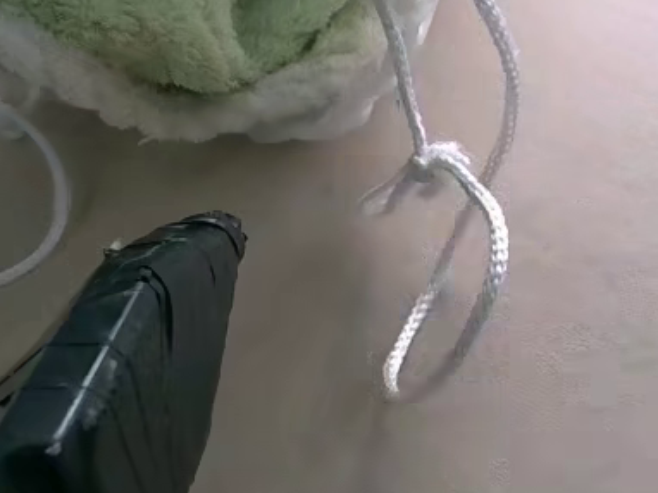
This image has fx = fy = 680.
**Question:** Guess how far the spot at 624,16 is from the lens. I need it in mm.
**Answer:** 184 millimeters

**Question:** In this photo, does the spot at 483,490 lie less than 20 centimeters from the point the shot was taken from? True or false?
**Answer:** True

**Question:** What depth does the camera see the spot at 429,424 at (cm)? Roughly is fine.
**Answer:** 13 centimeters

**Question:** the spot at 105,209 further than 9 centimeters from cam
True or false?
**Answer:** True

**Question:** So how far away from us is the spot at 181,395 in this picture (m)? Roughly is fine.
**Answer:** 0.08 meters

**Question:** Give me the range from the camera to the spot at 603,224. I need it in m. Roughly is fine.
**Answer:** 0.15 meters

